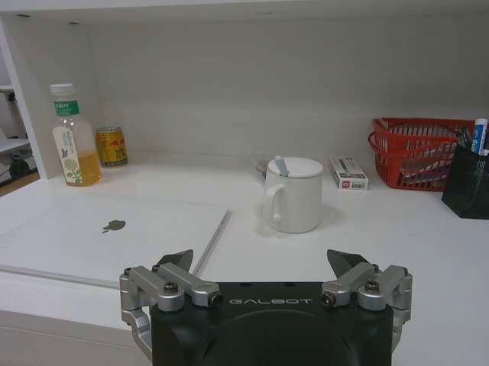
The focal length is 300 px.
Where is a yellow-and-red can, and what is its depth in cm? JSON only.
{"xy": [111, 147], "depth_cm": 71.3}
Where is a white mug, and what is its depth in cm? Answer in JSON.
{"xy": [293, 195], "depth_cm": 43.7}
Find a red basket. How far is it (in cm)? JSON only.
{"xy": [416, 152], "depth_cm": 55.8}
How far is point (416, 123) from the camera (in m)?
0.695
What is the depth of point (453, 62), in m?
0.647
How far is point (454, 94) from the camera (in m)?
0.671
